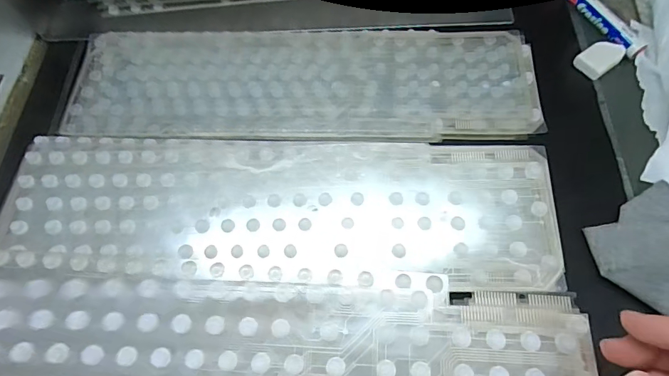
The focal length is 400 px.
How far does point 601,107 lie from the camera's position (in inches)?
13.46

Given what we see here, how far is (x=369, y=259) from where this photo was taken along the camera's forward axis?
27.6cm

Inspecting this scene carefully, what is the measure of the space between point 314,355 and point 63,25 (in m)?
0.432

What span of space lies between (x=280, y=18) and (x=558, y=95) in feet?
0.939

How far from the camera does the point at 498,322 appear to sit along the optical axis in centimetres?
23.0

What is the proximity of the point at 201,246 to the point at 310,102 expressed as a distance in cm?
15.3

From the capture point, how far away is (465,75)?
35.5 centimetres

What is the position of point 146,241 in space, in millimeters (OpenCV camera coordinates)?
(-138, 39, 291)

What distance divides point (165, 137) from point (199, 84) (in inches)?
2.46

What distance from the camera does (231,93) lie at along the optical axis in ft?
1.185

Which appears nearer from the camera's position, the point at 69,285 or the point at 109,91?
the point at 69,285

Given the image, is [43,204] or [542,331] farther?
[43,204]

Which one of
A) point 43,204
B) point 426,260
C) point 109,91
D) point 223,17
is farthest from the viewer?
point 223,17

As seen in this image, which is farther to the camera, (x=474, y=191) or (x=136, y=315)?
(x=474, y=191)

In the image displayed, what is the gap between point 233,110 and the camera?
0.353m

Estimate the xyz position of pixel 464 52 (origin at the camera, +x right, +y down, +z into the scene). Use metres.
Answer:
(0.119, -0.124, 0.364)

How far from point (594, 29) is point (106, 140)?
453mm

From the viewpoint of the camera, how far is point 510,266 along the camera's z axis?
26.7cm

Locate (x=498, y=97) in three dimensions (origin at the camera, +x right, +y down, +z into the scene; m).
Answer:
(0.141, -0.078, 0.342)

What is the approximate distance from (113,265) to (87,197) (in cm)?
7.9

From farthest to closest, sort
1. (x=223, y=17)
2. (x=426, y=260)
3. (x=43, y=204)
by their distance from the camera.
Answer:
1. (x=223, y=17)
2. (x=43, y=204)
3. (x=426, y=260)

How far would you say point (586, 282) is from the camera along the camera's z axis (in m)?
0.287

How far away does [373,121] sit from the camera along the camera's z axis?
1.100 ft
